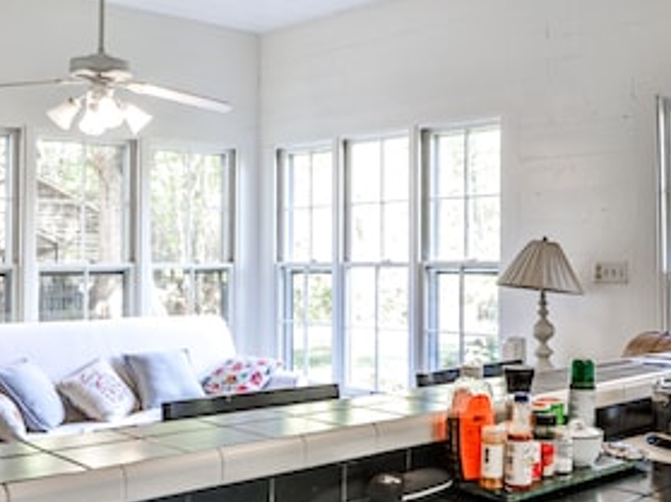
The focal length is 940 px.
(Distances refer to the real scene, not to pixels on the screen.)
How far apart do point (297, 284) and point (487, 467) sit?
4.90 metres

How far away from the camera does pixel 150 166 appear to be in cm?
635

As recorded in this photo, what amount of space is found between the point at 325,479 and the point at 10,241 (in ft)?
15.0

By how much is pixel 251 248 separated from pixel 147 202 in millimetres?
821

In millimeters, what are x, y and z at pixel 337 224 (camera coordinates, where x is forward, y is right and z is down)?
(6119, 26, -172)

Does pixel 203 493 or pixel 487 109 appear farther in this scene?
pixel 487 109

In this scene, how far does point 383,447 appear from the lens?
1.76 m

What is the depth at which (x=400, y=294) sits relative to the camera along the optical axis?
5707 mm

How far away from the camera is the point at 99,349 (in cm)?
542

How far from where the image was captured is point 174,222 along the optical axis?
21.2 ft

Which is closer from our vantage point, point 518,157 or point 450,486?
point 450,486

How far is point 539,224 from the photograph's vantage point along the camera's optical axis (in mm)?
4751

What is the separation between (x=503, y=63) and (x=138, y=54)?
2.51 m

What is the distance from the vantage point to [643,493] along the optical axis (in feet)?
5.64

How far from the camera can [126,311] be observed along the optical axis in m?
6.24

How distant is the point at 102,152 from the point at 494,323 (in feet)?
9.01

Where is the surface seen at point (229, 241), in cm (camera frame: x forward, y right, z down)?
(672, -71, -7)

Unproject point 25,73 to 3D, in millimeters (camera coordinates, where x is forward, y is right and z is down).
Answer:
(5790, -1769, -1038)

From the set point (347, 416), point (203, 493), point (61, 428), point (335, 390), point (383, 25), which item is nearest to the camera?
point (203, 493)

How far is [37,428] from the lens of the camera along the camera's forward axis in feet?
15.4

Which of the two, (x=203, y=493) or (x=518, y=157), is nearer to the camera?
(x=203, y=493)

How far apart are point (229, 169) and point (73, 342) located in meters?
1.85

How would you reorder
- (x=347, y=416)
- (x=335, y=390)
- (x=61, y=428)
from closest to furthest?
(x=347, y=416) < (x=335, y=390) < (x=61, y=428)
